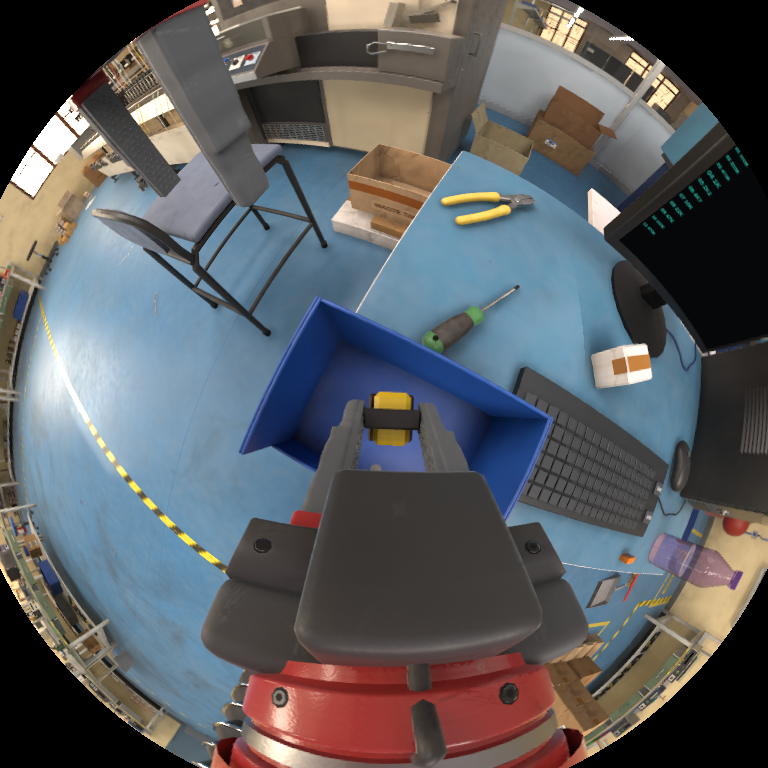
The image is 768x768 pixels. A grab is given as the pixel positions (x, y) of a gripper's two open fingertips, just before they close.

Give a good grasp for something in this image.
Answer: [[481, 189], [509, 226]]

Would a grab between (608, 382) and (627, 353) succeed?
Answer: No

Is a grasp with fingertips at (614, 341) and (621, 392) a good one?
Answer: Yes

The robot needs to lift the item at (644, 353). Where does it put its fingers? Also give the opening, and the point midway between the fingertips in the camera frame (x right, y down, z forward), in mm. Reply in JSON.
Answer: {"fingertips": [[619, 341], [627, 391]], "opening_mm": 71, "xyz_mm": [334, -25, 246]}

